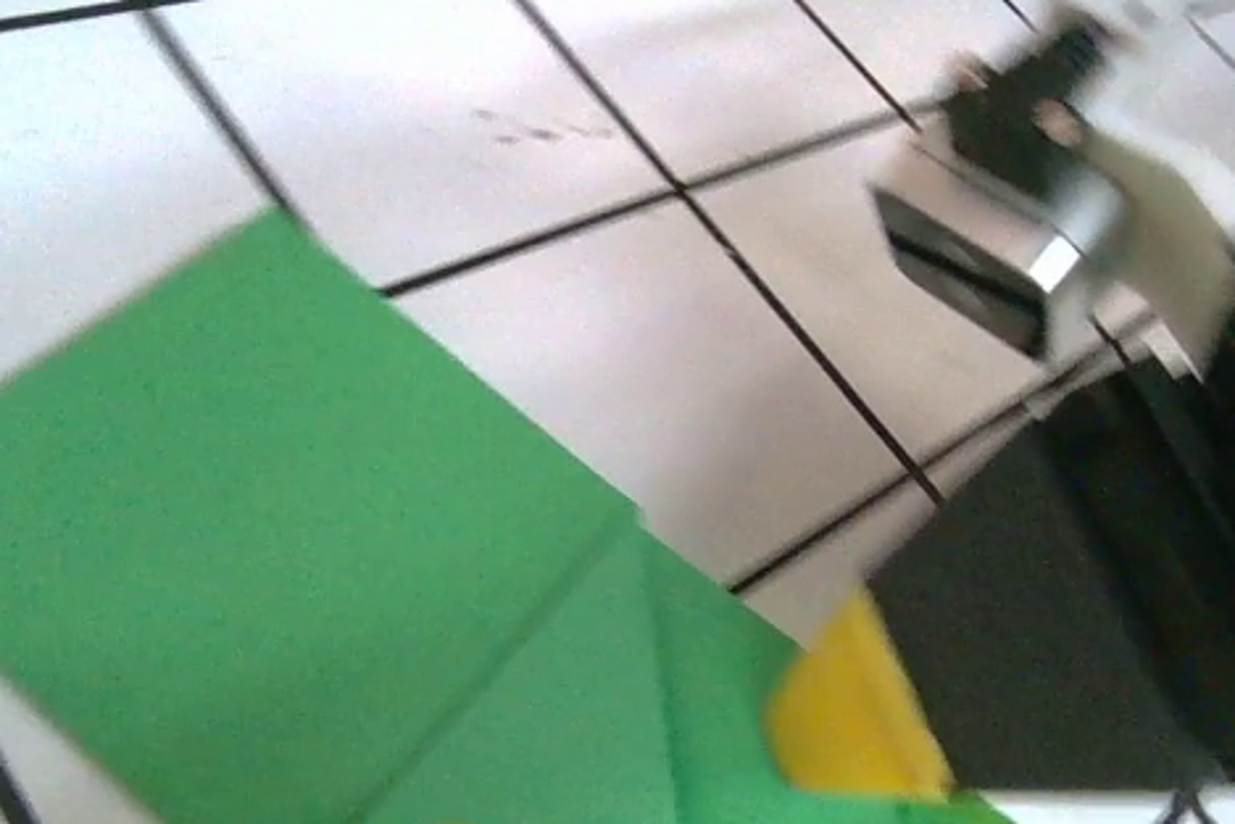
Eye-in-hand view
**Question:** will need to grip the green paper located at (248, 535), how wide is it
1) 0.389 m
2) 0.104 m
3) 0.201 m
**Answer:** 2

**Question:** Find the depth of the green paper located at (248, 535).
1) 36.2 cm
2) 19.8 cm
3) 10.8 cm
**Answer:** 2

